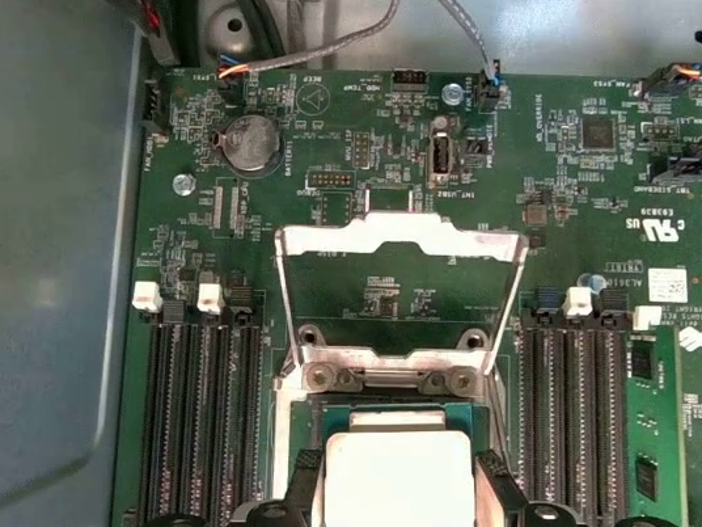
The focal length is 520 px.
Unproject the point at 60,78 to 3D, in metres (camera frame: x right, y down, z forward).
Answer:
(-0.080, -0.051, 0.143)

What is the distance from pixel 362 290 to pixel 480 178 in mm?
57

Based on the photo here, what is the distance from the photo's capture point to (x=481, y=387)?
0.17 m

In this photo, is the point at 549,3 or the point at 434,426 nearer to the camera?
the point at 434,426

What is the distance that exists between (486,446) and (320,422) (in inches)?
2.20

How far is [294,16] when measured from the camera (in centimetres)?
20.6

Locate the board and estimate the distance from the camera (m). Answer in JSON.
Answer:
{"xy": [345, 142], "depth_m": 0.184}

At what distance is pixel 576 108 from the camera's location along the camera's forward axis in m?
0.18

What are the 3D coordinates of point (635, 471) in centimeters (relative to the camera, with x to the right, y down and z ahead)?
(8.8, 6.4, 15.7)

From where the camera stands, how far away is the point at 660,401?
145mm

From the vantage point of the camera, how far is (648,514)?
0.489 feet

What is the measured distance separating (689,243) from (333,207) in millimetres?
124

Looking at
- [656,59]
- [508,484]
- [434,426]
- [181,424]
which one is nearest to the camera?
[508,484]

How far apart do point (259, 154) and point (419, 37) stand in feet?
0.27

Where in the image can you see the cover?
(401, 239)

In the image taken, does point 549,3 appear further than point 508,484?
Yes

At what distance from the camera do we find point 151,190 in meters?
0.18

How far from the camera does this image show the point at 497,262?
17.6 centimetres

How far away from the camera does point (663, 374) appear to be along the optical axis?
0.14 meters
